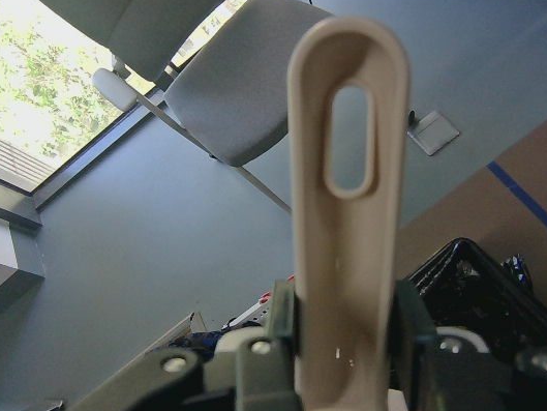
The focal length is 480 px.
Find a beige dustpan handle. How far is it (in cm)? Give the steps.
Pixel: (344, 229)
Edge pixels: (295, 235), (394, 235)
Span in pixels = 394 - 295 = 99 px
True span ≈ 2.8 cm
Distance from the camera = focal length · true span / span in pixels = 480 · 2.8 / 99 = 13.6 cm
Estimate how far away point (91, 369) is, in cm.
173.6
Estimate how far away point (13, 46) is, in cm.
186.3
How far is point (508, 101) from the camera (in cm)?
143.3
